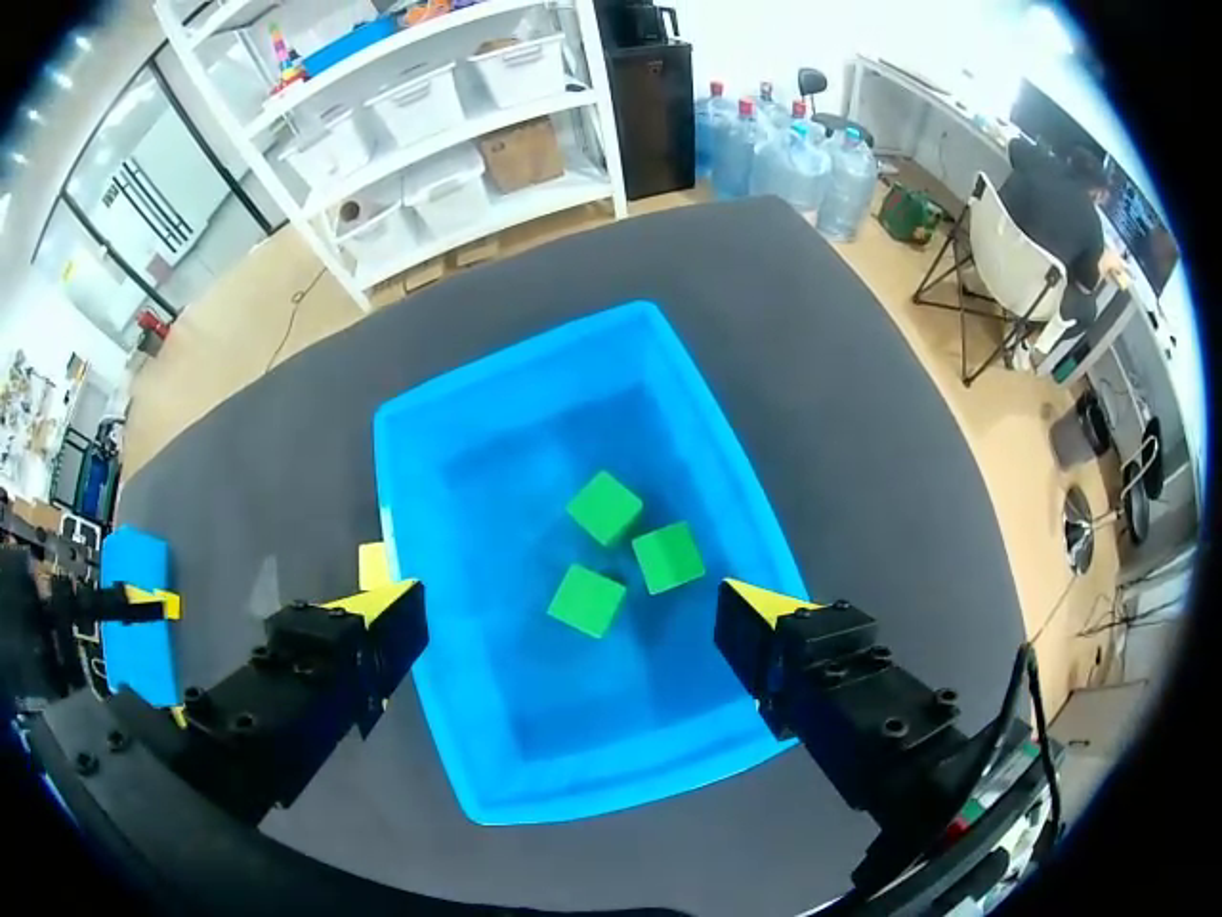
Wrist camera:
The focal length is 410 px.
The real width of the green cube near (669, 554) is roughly 0.028 meters.
